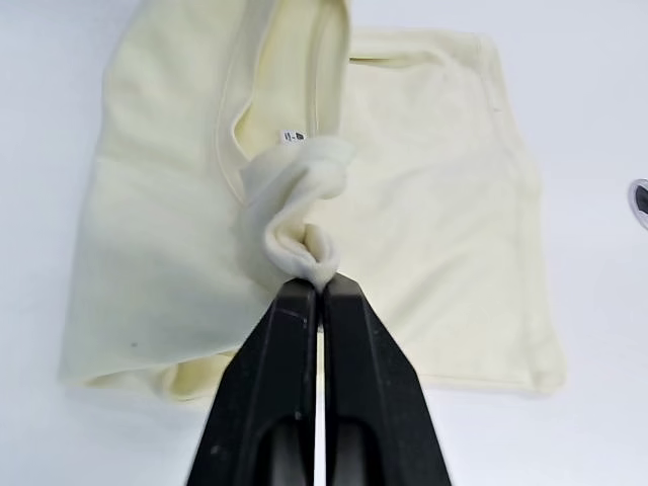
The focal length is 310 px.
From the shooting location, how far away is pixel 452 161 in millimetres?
243

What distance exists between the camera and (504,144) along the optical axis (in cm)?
25.9

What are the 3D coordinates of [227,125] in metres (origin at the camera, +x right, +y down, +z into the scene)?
(-0.060, -0.083, 0.190)

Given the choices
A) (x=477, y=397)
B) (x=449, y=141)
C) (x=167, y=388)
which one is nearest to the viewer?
(x=167, y=388)

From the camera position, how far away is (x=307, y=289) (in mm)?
80

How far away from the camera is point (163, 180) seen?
17.3 centimetres

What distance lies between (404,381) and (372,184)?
0.575ft

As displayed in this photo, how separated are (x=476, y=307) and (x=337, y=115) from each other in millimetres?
159

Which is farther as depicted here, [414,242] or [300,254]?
[414,242]

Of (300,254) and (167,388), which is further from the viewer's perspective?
(167,388)

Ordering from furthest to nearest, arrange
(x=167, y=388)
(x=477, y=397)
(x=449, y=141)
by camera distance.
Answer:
1. (x=449, y=141)
2. (x=477, y=397)
3. (x=167, y=388)

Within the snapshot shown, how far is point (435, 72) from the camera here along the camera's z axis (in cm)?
26.5

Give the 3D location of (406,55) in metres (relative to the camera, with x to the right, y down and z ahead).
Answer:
(0.069, -0.172, 0.259)

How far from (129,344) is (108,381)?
20 millimetres

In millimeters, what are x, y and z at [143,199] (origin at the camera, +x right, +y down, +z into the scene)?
(-98, -32, 166)

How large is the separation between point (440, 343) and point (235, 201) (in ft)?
0.491

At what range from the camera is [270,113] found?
0.200 metres

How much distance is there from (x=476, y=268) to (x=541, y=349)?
0.219ft

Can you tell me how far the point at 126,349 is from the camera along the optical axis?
0.140 m

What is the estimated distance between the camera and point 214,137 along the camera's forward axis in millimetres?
188

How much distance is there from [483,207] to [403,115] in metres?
0.095

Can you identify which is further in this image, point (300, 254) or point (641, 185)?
point (641, 185)

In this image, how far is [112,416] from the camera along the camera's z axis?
0.477 ft
